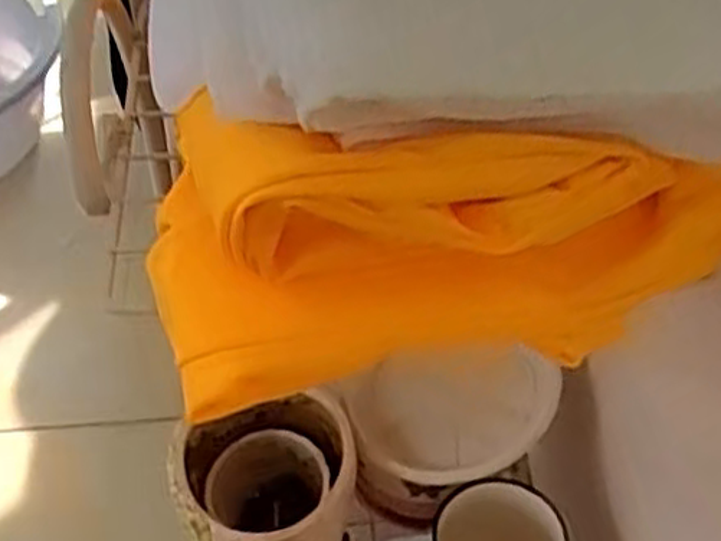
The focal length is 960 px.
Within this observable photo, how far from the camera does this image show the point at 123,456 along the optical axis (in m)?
0.82

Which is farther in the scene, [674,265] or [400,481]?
[400,481]

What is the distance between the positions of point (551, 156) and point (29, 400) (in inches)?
27.22

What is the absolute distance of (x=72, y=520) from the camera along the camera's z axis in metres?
0.80

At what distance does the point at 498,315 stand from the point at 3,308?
0.73 metres

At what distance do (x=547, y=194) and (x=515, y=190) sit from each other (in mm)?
11

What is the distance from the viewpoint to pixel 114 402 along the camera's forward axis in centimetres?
85.1

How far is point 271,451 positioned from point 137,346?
243 mm

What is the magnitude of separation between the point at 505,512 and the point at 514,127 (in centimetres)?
36.3

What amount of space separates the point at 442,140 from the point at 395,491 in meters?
0.40

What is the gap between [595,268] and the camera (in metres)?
0.31

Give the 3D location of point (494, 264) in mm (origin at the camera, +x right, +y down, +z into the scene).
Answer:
(41, -2, 292)

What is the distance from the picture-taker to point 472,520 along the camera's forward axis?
0.59 meters

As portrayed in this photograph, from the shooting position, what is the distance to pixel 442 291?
29.5 cm

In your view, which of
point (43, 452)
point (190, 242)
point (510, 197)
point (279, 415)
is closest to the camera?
point (510, 197)

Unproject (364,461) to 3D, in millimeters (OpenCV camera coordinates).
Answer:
(3, 124, 622)

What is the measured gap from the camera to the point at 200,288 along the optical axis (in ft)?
1.04

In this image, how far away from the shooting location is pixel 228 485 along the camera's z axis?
0.67 m

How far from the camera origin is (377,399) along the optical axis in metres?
0.64

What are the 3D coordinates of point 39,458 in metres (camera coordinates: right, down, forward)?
(-0.275, 0.161, 0.834)

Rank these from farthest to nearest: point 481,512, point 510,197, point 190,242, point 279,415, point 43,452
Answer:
point 43,452, point 279,415, point 481,512, point 190,242, point 510,197

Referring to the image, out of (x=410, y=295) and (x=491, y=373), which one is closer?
(x=410, y=295)

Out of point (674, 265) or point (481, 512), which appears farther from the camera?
point (481, 512)
